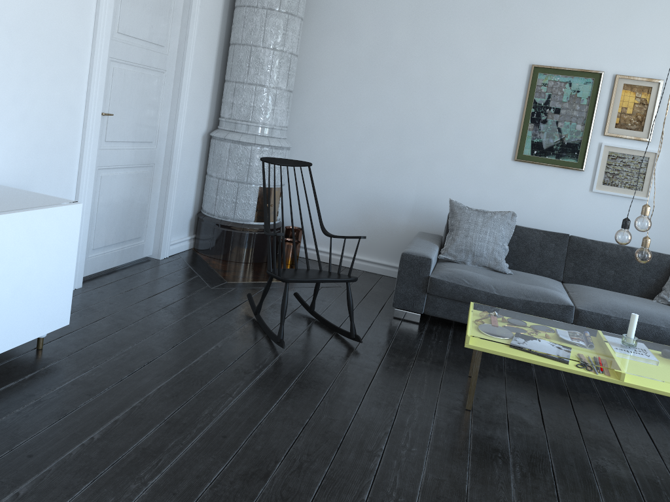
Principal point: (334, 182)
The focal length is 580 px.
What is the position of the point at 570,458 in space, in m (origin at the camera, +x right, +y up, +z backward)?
(1.04, -1.22, -2.55)

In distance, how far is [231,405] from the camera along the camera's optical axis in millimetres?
2547

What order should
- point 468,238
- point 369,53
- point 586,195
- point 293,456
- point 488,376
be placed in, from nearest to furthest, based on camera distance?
point 293,456 < point 488,376 < point 468,238 < point 586,195 < point 369,53

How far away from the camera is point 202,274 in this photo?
4.40 m

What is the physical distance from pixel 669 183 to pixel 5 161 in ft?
15.3

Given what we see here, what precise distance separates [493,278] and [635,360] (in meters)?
7.91

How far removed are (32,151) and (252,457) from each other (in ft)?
6.73

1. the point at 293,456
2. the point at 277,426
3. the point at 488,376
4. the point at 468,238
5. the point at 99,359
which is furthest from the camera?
the point at 468,238

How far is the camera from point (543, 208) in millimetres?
4863

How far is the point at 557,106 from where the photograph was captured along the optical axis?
188 inches

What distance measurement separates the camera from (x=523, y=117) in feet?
15.9

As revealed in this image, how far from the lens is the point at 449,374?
10.7 feet

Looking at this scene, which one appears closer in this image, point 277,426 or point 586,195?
point 277,426

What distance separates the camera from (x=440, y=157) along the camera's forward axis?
16.6ft

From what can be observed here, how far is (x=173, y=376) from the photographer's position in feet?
8.97

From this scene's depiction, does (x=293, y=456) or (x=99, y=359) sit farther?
(x=99, y=359)

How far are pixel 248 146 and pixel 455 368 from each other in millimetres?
2463

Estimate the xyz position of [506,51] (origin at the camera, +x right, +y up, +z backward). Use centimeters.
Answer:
(144, 110, -486)

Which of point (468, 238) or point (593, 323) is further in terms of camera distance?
point (468, 238)

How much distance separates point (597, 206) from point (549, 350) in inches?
267

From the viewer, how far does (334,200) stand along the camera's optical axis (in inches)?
210

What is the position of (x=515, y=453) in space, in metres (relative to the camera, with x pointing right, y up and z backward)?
(0.79, -1.19, -2.51)

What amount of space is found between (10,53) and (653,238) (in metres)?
4.70
